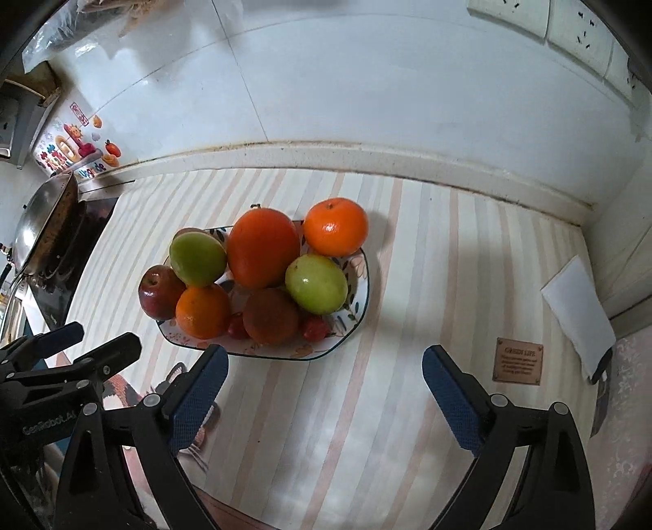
Q: quick check: the spot at pixel (176, 371) or the spot at pixel (472, 400) closer to cam? Format: JSON
A: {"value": "spot at pixel (472, 400)"}
Q: Determine whether the spot at pixel (314, 155) or the spot at pixel (451, 475) is closer to the camera. Format: JSON
A: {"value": "spot at pixel (451, 475)"}
Q: Depth to the spot at pixel (171, 294), please. (in meters) Format: JSON
A: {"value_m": 0.248}
Q: Compute the depth of the spot at pixel (177, 281) in camera coordinates. (in meters) Format: JSON
A: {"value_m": 0.256}
